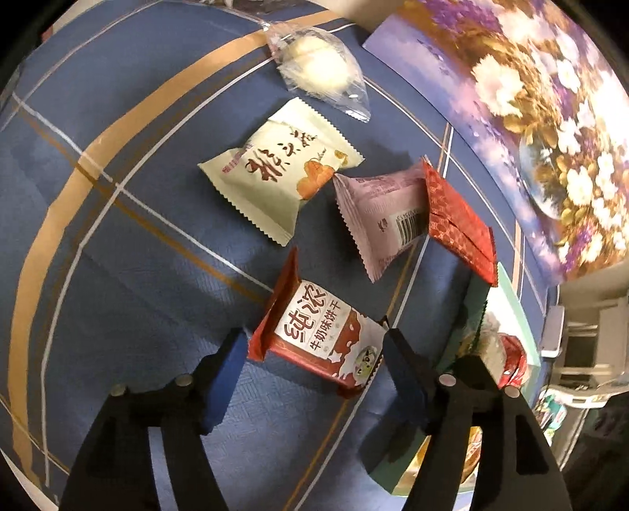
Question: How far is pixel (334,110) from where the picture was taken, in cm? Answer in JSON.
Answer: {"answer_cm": 16.4}

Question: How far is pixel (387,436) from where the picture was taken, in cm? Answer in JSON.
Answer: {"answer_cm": 15.1}

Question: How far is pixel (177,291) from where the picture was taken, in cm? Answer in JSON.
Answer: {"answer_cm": 11.1}

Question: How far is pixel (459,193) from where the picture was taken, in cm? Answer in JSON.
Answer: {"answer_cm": 21.6}

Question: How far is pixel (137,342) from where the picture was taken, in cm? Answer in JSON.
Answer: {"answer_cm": 9.9}

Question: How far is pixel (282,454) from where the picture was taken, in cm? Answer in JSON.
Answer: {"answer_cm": 12.0}

